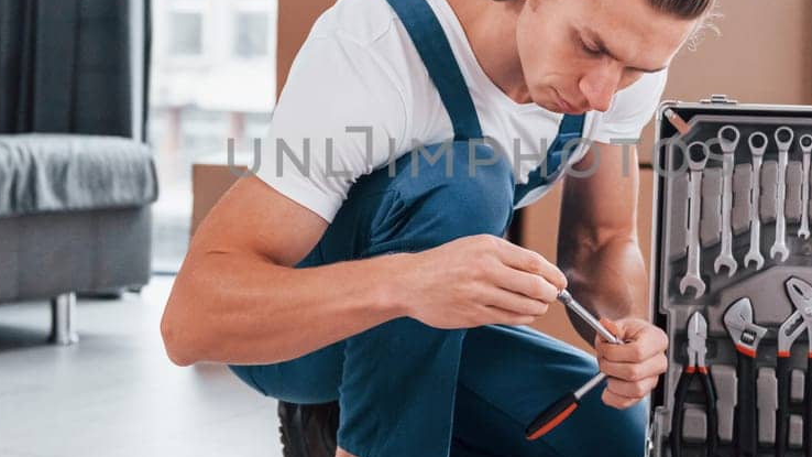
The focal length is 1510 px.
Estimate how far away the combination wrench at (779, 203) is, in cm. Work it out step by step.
Edge pixels: (783, 126), (779, 263)
Actual size across the line of sight ≈ 14.6 cm
Size in pixels = sqrt((783 - 779)^2 + (263 - 126)^2) = 137 px
Depth = focal length * actual size / size in pixels = 1510 * 14.6 / 137 = 160.9 cm
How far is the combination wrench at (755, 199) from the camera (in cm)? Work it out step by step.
Edge pixels: (759, 131), (755, 269)
Actual size across the line of sight ≈ 14.8 cm
Size in pixels = sqrt((759 - 755)^2 + (269 - 131)^2) = 138 px
Depth = focal length * actual size / size in pixels = 1510 * 14.8 / 138 = 161.9 cm
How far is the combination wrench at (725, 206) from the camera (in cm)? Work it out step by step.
Edge pixels: (727, 125), (725, 276)
Actual size across the line of sight ≈ 15.9 cm
Size in pixels = sqrt((727 - 725)^2 + (276 - 125)^2) = 151 px
Depth = focal length * actual size / size in pixels = 1510 * 15.9 / 151 = 159.0 cm
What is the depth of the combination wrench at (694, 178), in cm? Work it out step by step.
Edge pixels: (694, 143), (691, 299)
Actual size across the line of sight ≈ 16.4 cm
Size in pixels = sqrt((694 - 691)^2 + (299 - 143)^2) = 156 px
Depth = focal length * actual size / size in pixels = 1510 * 16.4 / 156 = 158.7 cm
